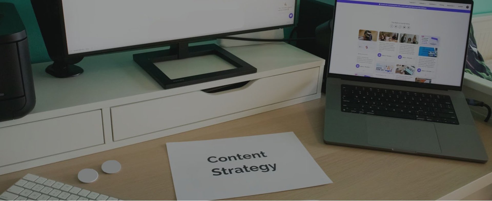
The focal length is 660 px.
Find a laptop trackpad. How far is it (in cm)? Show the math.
Position in the image: (402, 134)
Endpoints: (367, 127), (438, 140)
Size in the image = sqrt((438 - 367)^2 + (140 - 127)^2) = 72 px
Actual size: about 16.2 cm
Distance = focal length * actual size / size in the image = 660 * 16.2 / 72 = 148.5 cm
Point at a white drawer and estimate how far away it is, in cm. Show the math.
Position in the image: (209, 104)
Endpoints: (112, 123), (317, 81)
Size in the image = sqrt((317 - 112)^2 + (123 - 81)^2) = 209 px
Actual size: about 47.9 cm
Distance = focal length * actual size / size in the image = 660 * 47.9 / 209 = 151.3 cm
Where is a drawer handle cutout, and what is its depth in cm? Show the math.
Position in the image: (225, 87)
Endpoints: (202, 91), (250, 81)
Size in the image = sqrt((250 - 202)^2 + (91 - 81)^2) = 49 px
Actual size: about 11.8 cm
Distance = focal length * actual size / size in the image = 660 * 11.8 / 49 = 158.9 cm
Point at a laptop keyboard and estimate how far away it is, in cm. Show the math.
Position in the image: (397, 104)
Endpoints: (341, 96), (453, 111)
Size in the image = sqrt((453 - 341)^2 + (111 - 96)^2) = 113 px
Actual size: about 26.9 cm
Distance = focal length * actual size / size in the image = 660 * 26.9 / 113 = 157.1 cm
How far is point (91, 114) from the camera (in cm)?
137.1
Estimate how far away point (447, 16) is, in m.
1.588
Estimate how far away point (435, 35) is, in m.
1.596
